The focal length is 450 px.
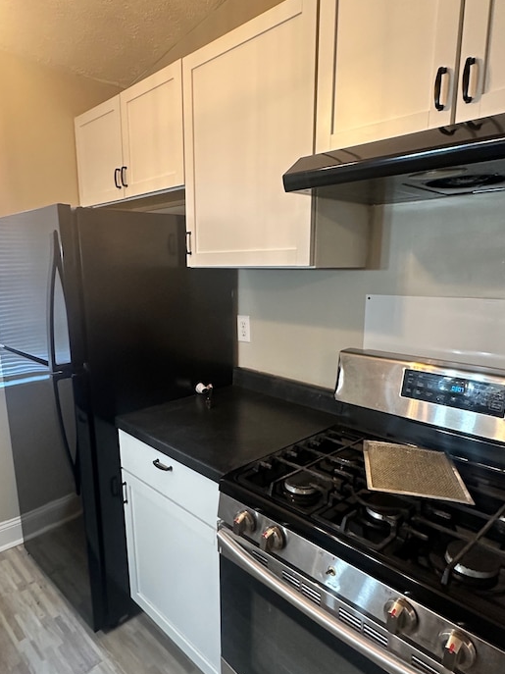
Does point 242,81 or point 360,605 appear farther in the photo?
point 242,81

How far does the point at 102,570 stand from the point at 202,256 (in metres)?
1.31

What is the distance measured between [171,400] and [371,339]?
846 millimetres

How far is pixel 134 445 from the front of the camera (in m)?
1.62

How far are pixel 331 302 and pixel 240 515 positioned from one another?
871mm

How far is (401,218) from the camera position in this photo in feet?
4.84

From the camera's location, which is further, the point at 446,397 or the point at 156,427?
the point at 156,427

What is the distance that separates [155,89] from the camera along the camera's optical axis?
1766 millimetres

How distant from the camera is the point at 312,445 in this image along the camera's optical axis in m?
1.42

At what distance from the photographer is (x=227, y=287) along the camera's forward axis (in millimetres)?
2032

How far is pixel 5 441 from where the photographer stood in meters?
2.28

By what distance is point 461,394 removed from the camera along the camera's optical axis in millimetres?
1312

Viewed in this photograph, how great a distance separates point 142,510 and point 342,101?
149cm

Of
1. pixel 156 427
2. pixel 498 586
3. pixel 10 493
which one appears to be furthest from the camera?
pixel 10 493

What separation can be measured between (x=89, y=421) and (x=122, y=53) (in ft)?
5.81

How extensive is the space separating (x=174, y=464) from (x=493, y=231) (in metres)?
1.17

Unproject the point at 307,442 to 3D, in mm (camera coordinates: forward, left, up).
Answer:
(1433, -175, -343)

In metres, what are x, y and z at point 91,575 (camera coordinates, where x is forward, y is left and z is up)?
(1.71, 0.64, -0.95)

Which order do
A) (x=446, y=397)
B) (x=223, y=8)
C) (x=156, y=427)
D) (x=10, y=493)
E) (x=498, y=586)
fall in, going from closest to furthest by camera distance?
(x=498, y=586) < (x=446, y=397) < (x=156, y=427) < (x=223, y=8) < (x=10, y=493)

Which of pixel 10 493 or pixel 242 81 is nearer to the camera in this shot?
pixel 242 81

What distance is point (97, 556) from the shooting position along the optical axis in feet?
5.62

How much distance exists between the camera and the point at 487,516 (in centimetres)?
103

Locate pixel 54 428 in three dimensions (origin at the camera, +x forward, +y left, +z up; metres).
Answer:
(1.77, 0.81, -0.37)
